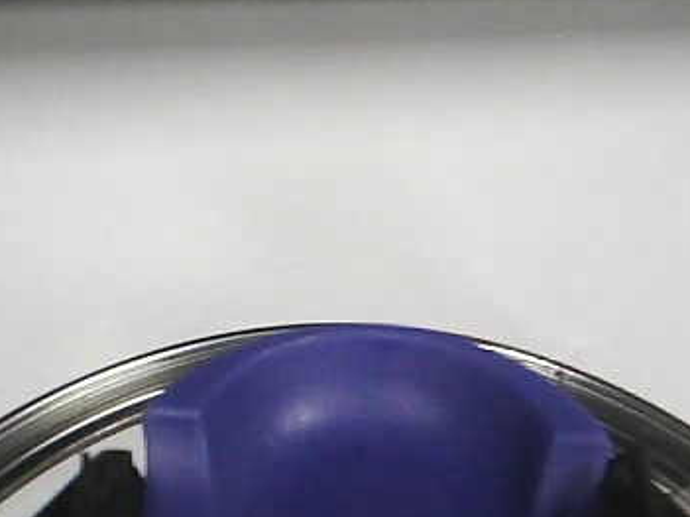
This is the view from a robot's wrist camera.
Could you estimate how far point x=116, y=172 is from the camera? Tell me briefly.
Roughly 37.2 cm.
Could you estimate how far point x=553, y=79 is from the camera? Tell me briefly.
Roughly 41.1 cm.
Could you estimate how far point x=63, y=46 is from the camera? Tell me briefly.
Roughly 34.7 cm.
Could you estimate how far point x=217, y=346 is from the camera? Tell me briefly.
Roughly 19.2 cm.
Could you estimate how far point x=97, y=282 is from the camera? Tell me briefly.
Roughly 38.8 cm.
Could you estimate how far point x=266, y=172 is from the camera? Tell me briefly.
Roughly 39.0 cm.
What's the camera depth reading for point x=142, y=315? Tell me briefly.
40.1 cm.
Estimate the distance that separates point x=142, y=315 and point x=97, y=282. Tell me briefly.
Looks like 2.4 cm.
